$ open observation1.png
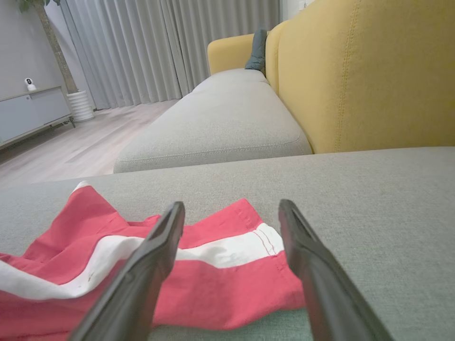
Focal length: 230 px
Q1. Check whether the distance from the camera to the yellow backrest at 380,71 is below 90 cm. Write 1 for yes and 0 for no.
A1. 1

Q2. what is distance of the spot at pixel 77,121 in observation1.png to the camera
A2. 319.5 cm

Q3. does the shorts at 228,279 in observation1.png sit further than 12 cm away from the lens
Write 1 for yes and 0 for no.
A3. 1

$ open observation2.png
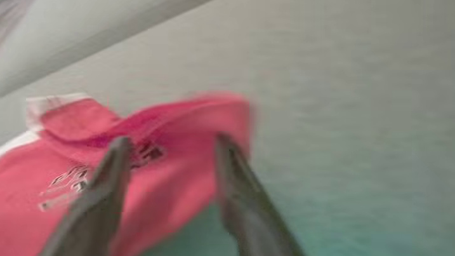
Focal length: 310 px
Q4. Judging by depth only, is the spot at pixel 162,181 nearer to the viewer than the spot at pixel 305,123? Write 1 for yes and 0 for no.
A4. 1

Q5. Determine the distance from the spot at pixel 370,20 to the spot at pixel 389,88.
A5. 6.2 cm

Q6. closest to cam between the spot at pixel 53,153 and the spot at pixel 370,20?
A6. the spot at pixel 53,153

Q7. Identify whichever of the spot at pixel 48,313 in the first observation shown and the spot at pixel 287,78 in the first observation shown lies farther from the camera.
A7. the spot at pixel 287,78 in the first observation shown

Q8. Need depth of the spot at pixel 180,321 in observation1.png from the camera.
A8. 14.6 cm

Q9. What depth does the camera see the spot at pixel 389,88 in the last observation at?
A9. 16.1 cm

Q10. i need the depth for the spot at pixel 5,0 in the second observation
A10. 310.7 cm

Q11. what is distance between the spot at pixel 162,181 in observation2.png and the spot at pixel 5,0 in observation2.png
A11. 414.7 cm

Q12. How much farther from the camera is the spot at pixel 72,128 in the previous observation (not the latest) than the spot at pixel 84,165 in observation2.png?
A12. 273.2 cm

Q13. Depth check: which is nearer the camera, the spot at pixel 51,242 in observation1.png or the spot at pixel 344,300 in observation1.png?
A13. the spot at pixel 344,300 in observation1.png

